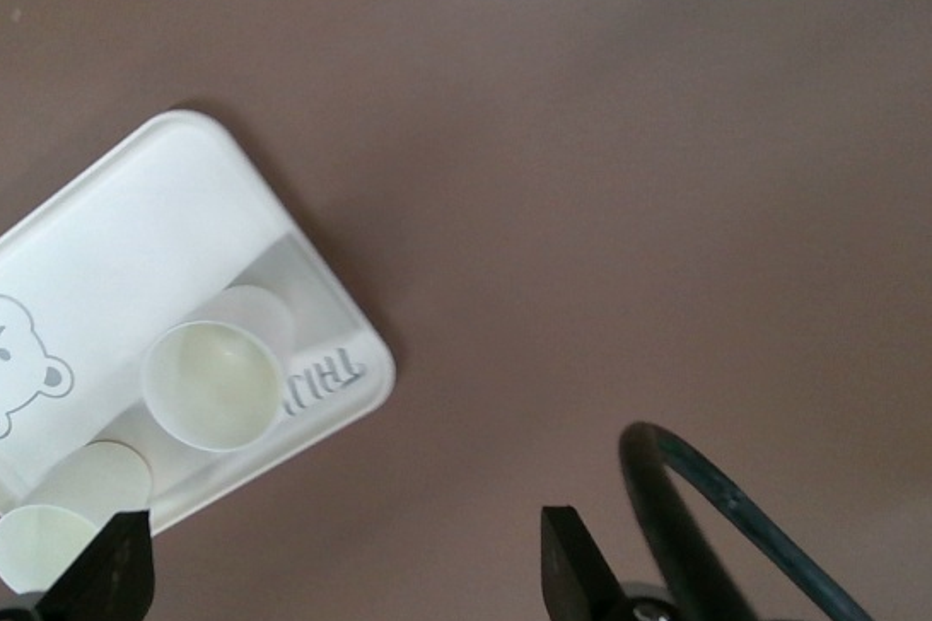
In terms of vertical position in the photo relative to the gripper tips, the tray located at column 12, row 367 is further up.
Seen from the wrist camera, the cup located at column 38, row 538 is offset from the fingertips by 7.7 inches to the left.
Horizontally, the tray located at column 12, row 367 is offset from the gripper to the left.
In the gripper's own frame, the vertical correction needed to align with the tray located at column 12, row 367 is 1.2 inches down.
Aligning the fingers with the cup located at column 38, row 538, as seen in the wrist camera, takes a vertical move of 4.8 inches down.
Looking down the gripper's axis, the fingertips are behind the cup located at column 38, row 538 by 8.4 inches.
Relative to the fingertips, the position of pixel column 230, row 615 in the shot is lower.
